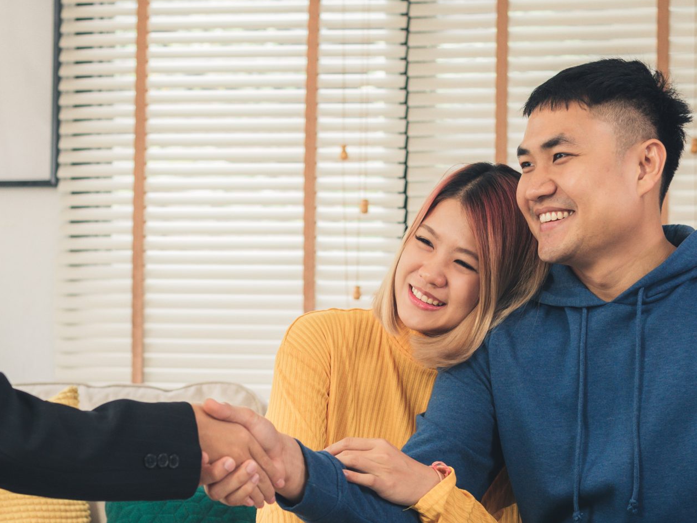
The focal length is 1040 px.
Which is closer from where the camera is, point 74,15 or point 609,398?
point 609,398

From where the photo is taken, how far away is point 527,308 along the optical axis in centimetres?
189

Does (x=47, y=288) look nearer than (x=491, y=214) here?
No

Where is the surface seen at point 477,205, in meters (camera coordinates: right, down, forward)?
(0.24, -0.10, 1.94)

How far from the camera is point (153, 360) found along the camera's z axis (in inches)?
136

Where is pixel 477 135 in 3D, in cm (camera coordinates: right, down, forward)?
(42, -41, 349)

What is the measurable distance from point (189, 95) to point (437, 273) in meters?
1.87

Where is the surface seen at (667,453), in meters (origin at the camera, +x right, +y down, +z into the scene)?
(0.50, 0.30, 1.64)

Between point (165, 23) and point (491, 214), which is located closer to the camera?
point (491, 214)

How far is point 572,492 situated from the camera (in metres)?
1.68

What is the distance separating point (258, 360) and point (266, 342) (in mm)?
67

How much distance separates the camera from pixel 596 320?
180 cm

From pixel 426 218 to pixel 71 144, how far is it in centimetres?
188

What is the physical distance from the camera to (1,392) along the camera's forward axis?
1.19 meters

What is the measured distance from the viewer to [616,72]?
1899 mm

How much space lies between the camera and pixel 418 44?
11.5 ft

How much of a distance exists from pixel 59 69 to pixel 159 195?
1.77ft

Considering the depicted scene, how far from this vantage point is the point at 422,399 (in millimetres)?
1938

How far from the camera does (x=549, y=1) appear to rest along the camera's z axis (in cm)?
352

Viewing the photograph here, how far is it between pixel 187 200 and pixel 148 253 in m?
0.22

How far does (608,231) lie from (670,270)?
0.41 ft
